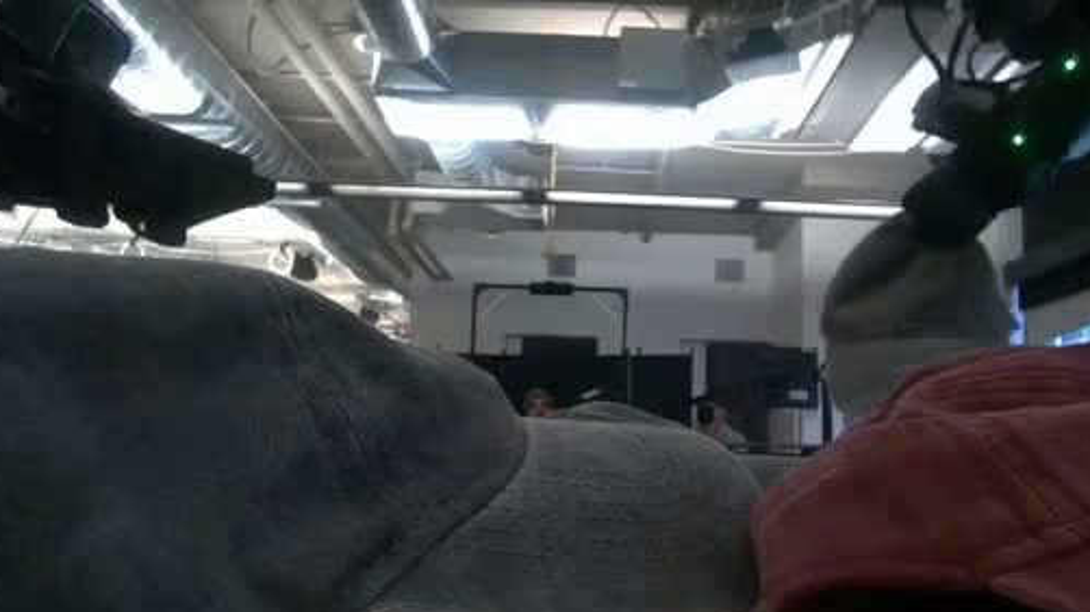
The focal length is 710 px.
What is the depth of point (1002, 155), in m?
0.54
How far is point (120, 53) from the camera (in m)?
0.39
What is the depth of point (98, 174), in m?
0.34
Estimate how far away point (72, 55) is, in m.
0.36
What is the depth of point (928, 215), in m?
0.54
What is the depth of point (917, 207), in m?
0.55
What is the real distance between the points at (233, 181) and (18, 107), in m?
0.09
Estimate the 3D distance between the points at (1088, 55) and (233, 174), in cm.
53.5
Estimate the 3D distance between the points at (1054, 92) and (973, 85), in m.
0.09
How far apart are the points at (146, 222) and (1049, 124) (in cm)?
59.7
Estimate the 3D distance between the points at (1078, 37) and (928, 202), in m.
0.14
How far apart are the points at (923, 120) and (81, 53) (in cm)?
55.8
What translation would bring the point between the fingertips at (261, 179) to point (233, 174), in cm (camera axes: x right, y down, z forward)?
-0.3, 0.4, -2.2
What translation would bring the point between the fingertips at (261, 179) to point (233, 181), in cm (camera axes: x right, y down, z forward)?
-0.4, 0.8, -2.2
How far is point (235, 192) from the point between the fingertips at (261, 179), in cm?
2.6
